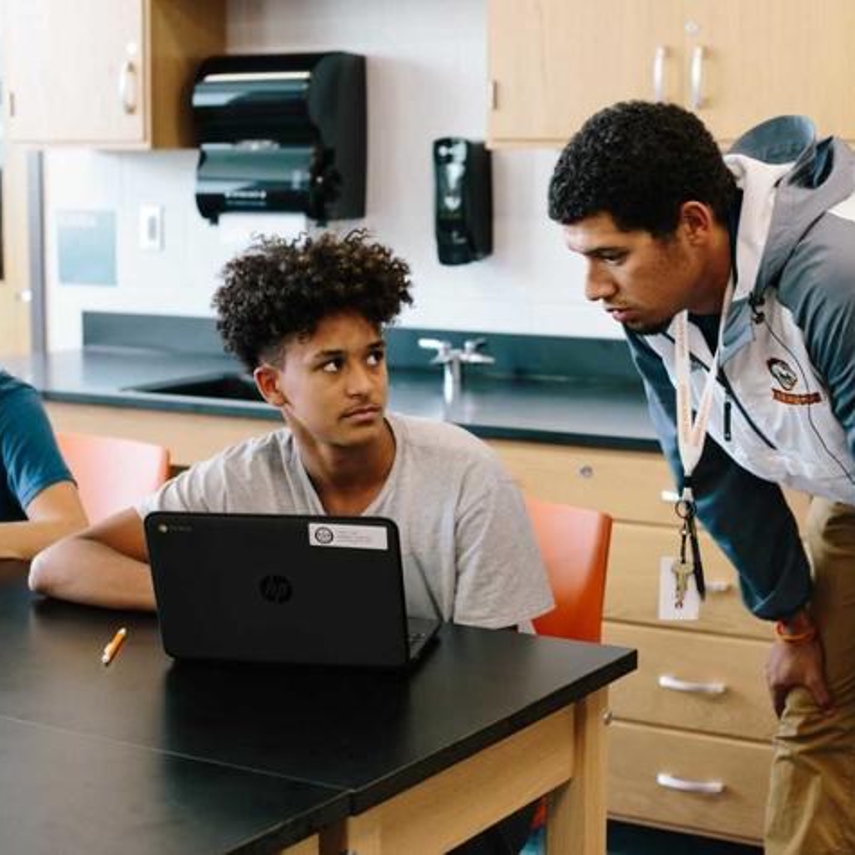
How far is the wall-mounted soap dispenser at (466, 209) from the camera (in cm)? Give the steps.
Edge pixels: (461, 138), (464, 265)
Actual span ≈ 29.0 cm
Span in pixels = √((464 − 461)² + (265 − 138)²) = 127 px
Focal length ≈ 1730 px
Depth = focal length × actual span ÷ span in pixels = 1730 × 29.0 ÷ 127 = 395.0 cm
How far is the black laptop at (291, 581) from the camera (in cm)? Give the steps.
Edge pixels: (156, 612), (438, 623)
Actual span ≈ 31.0 cm
Span in pixels = √((438 − 156)² + (623 − 612)²) = 282 px
Depth = focal length × actual span ÷ span in pixels = 1730 × 31.0 ÷ 282 = 190.2 cm
